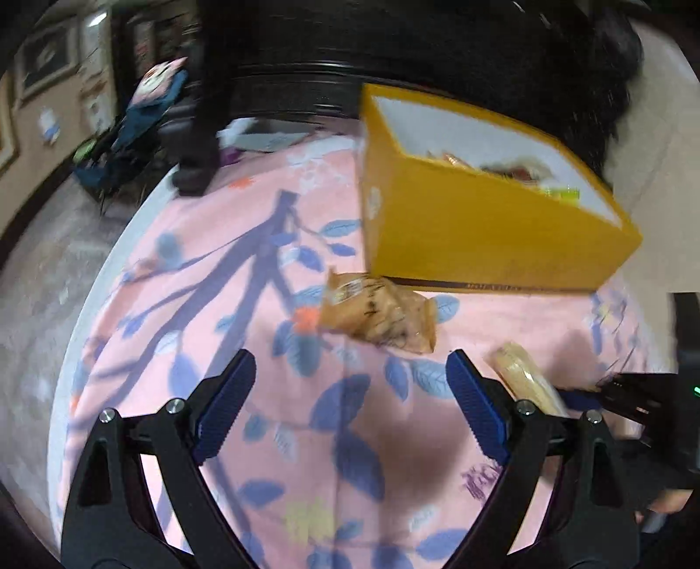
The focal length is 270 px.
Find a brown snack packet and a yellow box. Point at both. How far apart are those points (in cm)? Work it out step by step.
Brown snack packet: pixel (379, 313), depth ≈ 17.5 cm
Yellow box: pixel (481, 232), depth ≈ 17.1 cm
Difference across the image ≈ 9.2 cm
Depth difference = 17.5 − 17.1 = 0.4 cm
Straight-line distance = √(difference across the image² + depth difference²) = √(9.2² + 0.4²) = 9.2 cm
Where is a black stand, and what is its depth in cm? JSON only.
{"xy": [197, 131], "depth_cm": 23.3}
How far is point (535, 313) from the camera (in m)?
0.226
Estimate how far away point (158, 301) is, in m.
0.183
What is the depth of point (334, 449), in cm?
14.3
